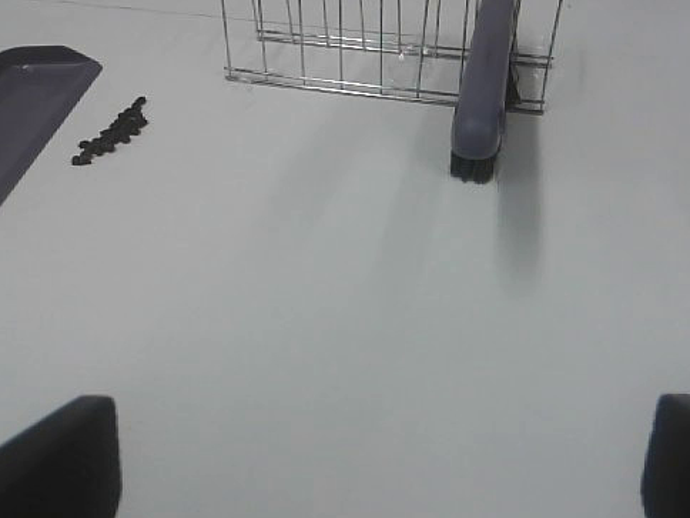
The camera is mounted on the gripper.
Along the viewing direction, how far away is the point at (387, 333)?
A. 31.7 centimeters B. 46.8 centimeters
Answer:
B
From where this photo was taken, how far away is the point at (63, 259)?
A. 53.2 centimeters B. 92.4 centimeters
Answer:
A
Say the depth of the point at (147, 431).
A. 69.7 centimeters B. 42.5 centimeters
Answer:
B
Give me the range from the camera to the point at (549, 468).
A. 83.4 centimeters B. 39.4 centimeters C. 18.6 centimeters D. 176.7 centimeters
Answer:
B
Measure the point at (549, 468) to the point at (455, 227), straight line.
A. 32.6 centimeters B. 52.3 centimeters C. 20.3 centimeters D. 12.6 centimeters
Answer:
C
